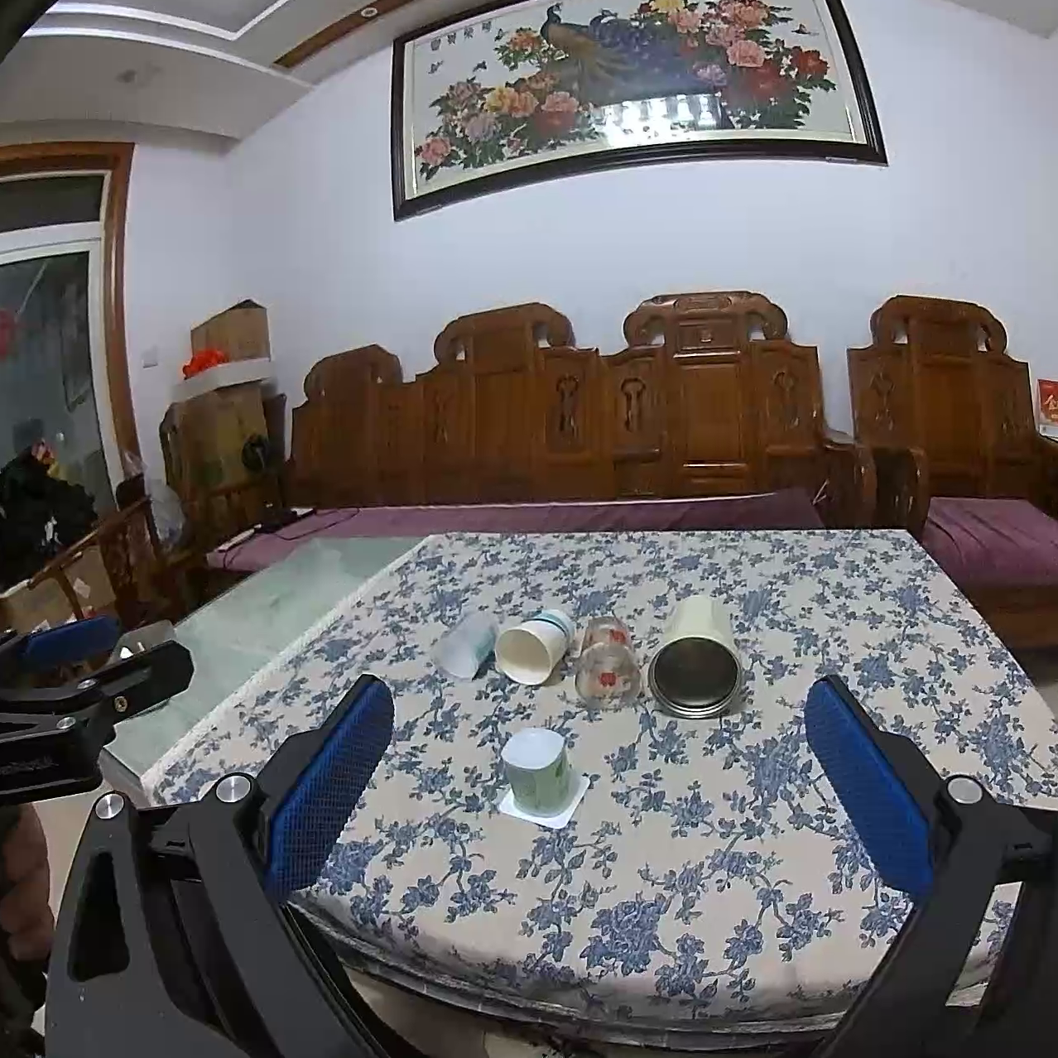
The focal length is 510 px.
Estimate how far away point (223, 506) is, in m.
1.64
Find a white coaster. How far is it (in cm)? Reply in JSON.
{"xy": [507, 805], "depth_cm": 39.1}
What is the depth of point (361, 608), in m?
0.78
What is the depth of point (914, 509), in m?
0.94
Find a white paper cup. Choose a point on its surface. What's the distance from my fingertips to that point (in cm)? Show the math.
Where the fingertips would meet: pixel (603, 680), depth ≈ 12.9 cm
White paper cup: pixel (530, 648), depth ≈ 55.1 cm
Forward = object depth − fingertip depth = 55.1 − 12.9 = 42.2 cm
Right of the fingertips ≈ -7.7 cm
Down from the fingertips ≈ 8.3 cm
Distance = √(forward² + right² + down²) = √(42.2² + (-7.7)² + 8.3²) = 43.7 cm
